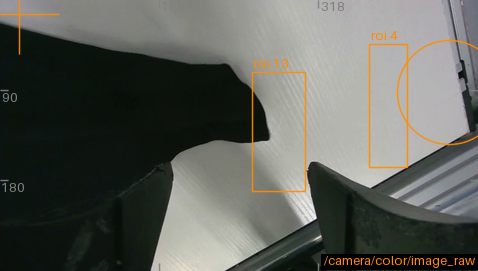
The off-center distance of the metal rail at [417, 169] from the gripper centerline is 20.3 cm to the right.
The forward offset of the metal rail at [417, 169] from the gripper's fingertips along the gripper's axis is 6.8 cm.
